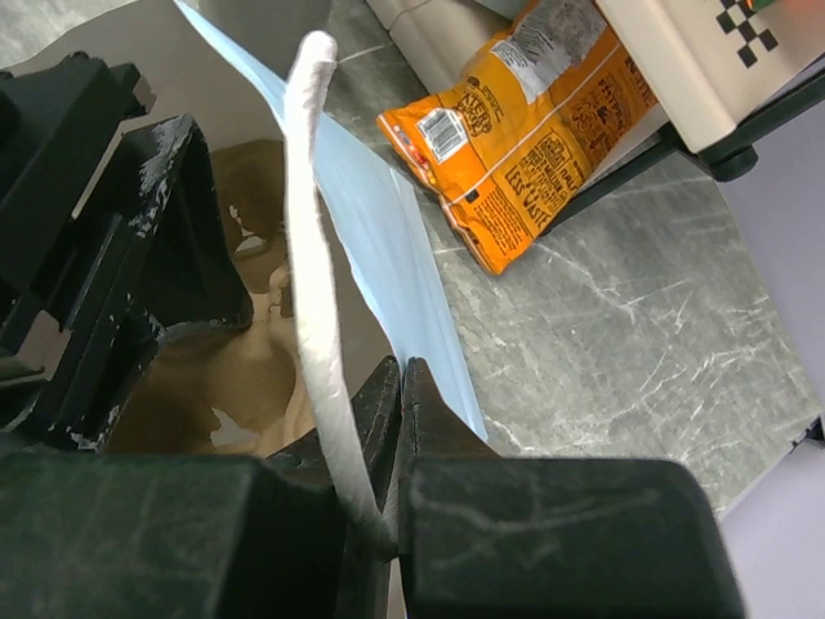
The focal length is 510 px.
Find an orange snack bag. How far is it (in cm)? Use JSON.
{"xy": [508, 142], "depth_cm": 44.1}
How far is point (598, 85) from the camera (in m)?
0.480
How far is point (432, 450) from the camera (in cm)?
8.1
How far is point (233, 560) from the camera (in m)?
0.031
